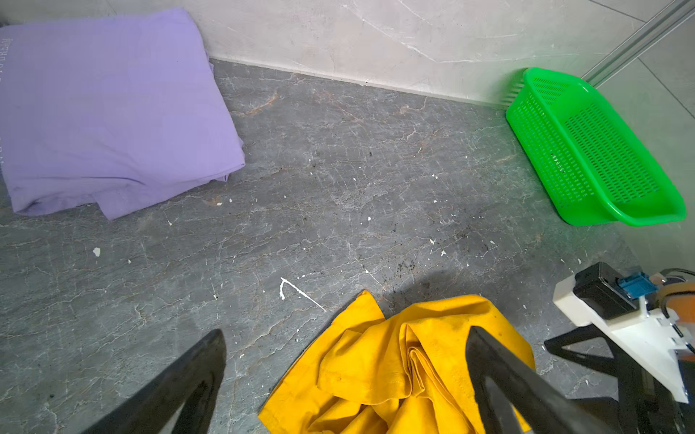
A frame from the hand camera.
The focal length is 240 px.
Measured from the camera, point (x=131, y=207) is 11 inches away.
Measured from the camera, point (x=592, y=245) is 20 inches away.
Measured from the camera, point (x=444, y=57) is 20 inches away.
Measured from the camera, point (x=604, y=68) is 24 inches away.
